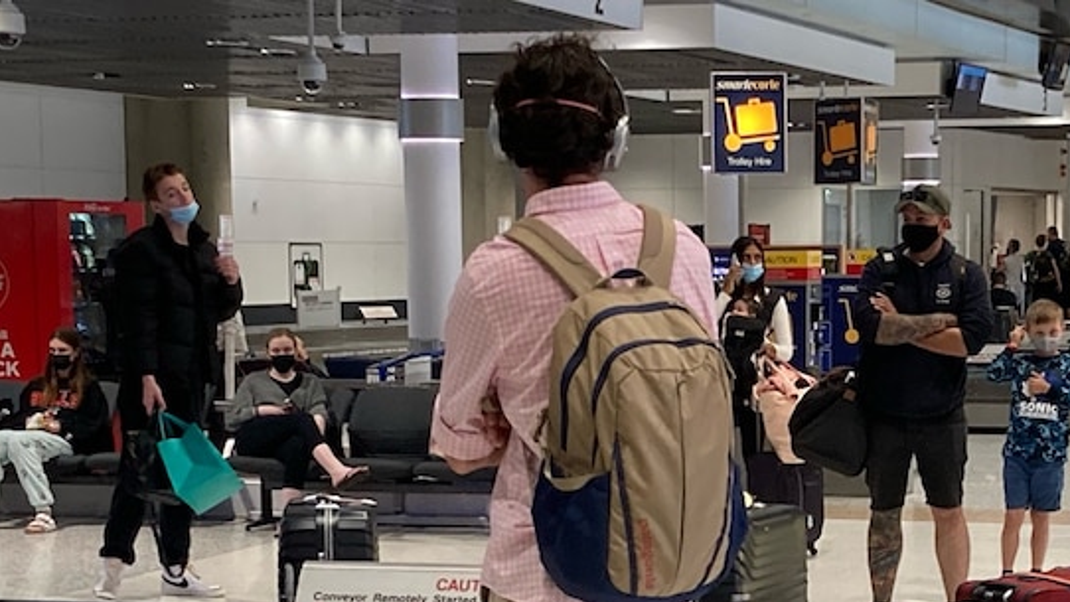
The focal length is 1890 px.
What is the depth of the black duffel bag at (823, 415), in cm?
644.5
